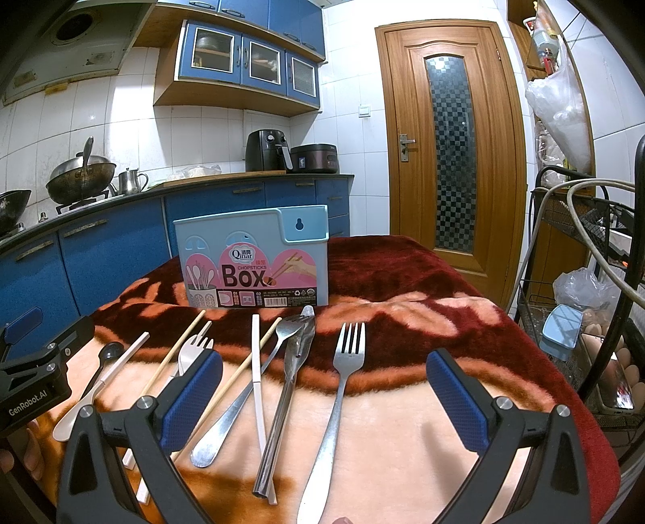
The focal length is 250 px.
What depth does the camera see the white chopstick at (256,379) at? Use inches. About 6.2in.
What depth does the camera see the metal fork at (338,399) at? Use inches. About 5.8in.
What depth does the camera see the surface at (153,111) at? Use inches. About 32.6in.
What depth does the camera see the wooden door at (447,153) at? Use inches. About 46.5in.
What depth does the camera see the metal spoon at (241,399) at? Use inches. About 5.9in.
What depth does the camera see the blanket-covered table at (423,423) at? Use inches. About 4.8in.
